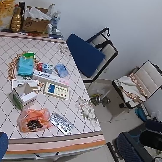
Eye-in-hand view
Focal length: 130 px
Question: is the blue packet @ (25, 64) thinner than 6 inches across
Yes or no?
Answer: Yes.

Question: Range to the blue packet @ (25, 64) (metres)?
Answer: 0.709

